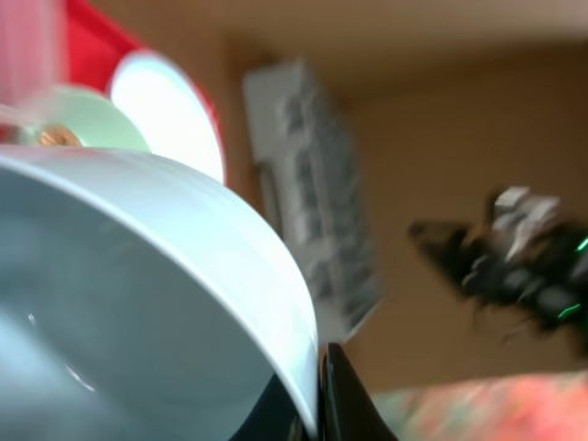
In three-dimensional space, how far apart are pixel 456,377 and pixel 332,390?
About 108.3 centimeters, straight-line.
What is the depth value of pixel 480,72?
Maybe 95.3 centimeters.
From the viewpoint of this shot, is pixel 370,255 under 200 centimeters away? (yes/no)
Yes
